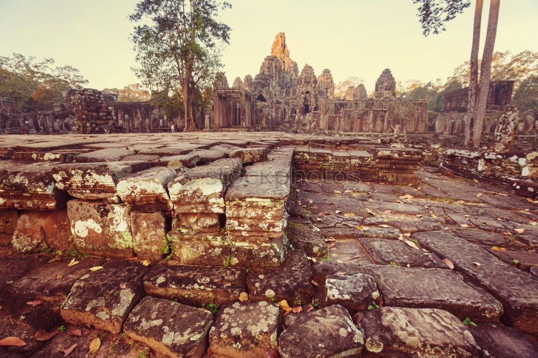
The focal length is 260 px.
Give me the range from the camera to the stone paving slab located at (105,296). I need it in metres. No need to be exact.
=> 1.3 metres
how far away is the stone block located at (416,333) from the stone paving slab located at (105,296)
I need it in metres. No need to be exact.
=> 1.4 metres
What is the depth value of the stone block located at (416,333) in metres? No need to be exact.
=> 1.1 metres
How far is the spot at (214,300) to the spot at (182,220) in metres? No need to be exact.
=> 0.5 metres
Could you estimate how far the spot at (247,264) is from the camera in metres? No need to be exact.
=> 1.4 metres
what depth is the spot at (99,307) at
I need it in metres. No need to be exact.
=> 1.2 metres
